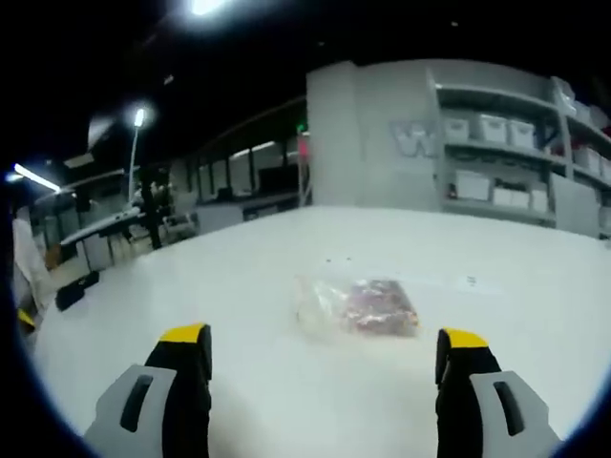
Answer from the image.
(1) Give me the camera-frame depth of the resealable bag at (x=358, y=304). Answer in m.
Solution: 0.195m
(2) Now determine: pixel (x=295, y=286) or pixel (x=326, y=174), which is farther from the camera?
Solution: pixel (x=326, y=174)
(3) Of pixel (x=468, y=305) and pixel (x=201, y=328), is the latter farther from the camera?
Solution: no
